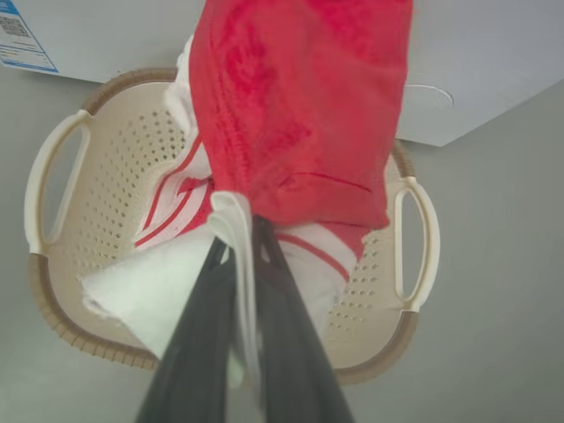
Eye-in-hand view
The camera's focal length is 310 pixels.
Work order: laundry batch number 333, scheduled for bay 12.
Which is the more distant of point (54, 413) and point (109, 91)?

Point (54, 413).

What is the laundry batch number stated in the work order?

Batch number 333.

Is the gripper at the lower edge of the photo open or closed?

The gripper appears to be closed.

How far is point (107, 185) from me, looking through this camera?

11.1 inches.

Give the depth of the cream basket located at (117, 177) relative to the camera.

11.6 inches.

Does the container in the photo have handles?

Yes, it does.

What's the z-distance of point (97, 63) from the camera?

13.4 inches.

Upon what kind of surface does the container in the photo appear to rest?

It appears to rest on a plain grey floor.

